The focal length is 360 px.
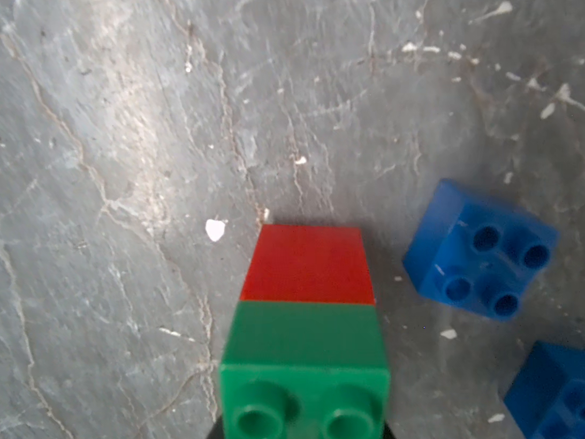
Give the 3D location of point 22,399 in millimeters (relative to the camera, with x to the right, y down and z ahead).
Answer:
(-114, 71, 155)

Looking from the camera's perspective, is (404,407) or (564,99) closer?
(564,99)

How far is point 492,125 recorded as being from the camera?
111 millimetres

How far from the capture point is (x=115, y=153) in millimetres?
118

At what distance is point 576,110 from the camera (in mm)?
108

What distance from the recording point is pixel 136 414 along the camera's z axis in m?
0.16

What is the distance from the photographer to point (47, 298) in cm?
13.7

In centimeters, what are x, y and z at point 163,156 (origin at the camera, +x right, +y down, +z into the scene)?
(-4.1, -1.9, 11.8)

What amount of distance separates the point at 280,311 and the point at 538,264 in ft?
0.26

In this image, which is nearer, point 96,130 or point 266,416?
point 266,416

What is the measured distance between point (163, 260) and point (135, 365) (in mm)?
48

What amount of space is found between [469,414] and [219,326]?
4.44 inches

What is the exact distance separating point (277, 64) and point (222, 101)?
2.0cm

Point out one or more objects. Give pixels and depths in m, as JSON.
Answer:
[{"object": "green brick", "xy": [304, 344], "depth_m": 0.069}, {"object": "red brick", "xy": [308, 264], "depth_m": 0.095}]

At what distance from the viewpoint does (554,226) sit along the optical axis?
4.77 inches

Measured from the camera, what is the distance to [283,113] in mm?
112

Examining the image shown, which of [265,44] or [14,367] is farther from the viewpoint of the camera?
[14,367]

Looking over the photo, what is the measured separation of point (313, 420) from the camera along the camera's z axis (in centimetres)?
6.6
